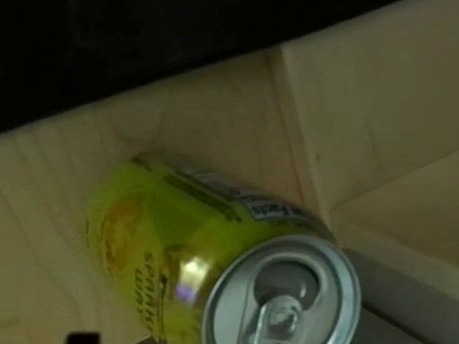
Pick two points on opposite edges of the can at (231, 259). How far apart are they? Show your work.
Real size ≈ 6.4 cm
Endpoints: (151, 335), (293, 203)
Size in pixels = √((293 - 151)² + (335 - 203)²) = 194 px
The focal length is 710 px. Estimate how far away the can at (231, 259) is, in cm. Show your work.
Depth = focal length · real size / size in pixels = 710 · 6.4 / 194 = 23.4 cm
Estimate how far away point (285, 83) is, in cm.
31.2
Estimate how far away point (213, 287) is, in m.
0.214
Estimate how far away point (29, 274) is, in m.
0.311
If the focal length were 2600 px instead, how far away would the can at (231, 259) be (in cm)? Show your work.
Depth = focal length · real size / size in pixels = 2600 · 6.4 / 194 = 85.8 cm
